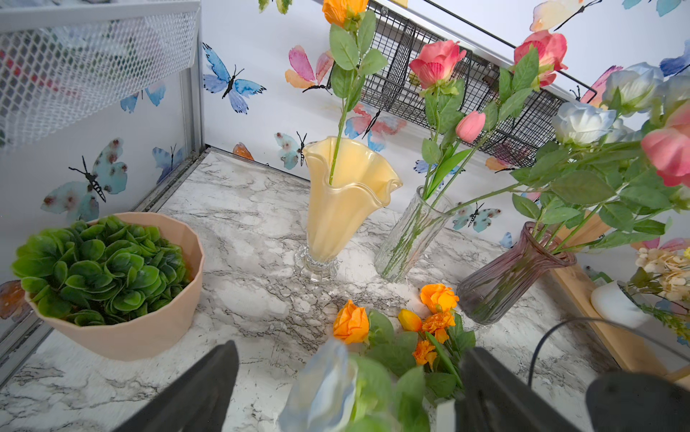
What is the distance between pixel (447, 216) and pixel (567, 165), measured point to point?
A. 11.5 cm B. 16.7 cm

B

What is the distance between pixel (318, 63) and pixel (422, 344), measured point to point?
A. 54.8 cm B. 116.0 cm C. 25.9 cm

A

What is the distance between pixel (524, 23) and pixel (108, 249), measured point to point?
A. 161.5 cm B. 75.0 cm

B

